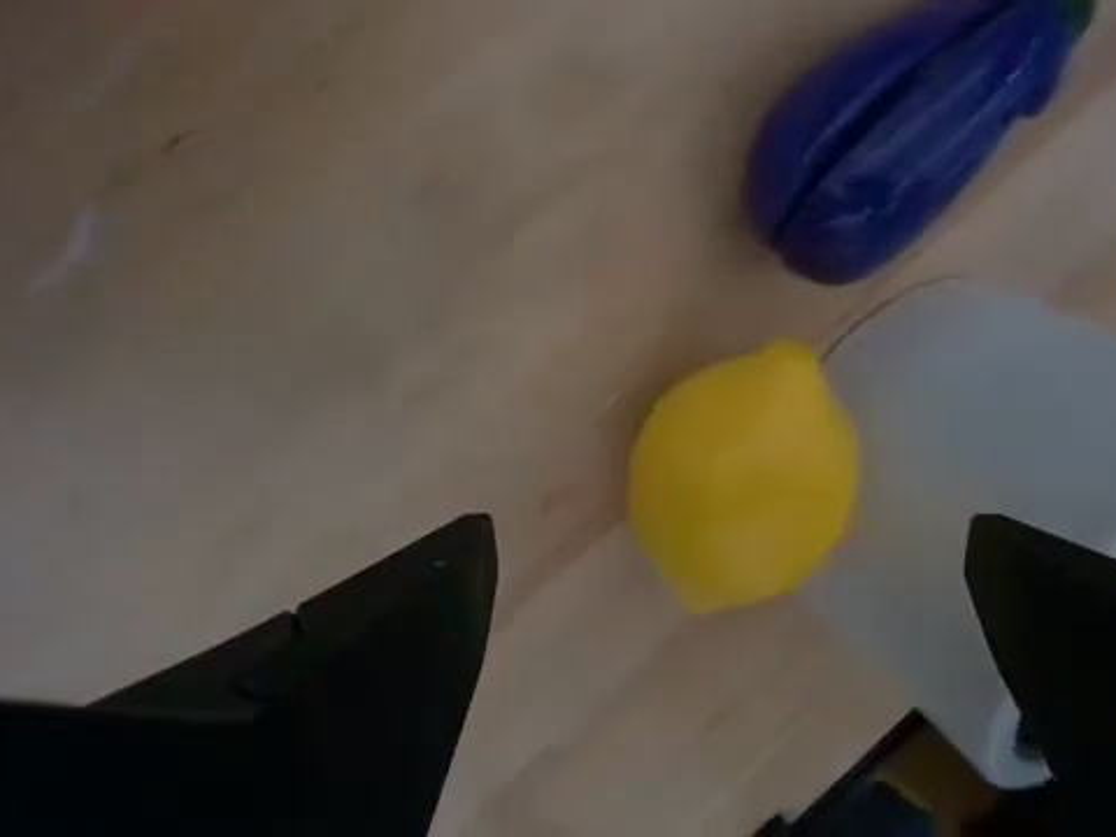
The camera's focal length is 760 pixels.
The photo places the purple eggplant at a depth of 11.6 cm.
A grasp on the yellow toy lemon requires a jaw opening of about 4.7 cm.
